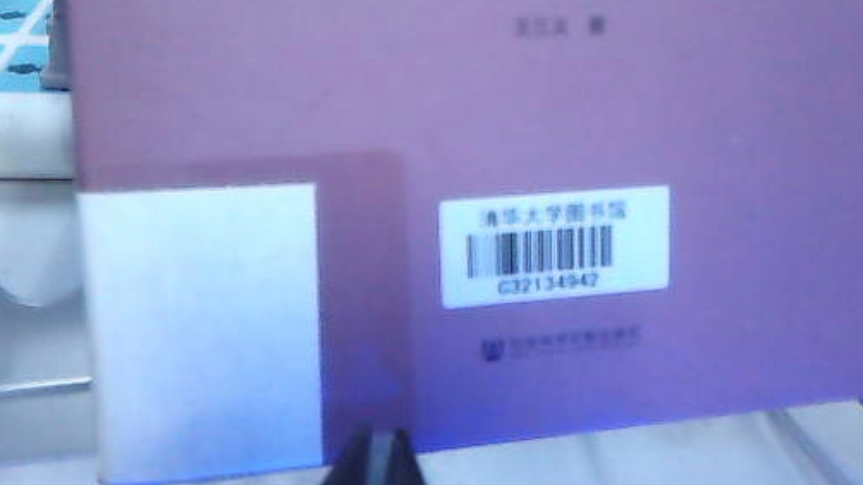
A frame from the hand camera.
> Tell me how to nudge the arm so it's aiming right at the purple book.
Right by 0.6 inches, up by 1.1 inches
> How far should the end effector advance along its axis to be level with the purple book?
About 2.1 inches
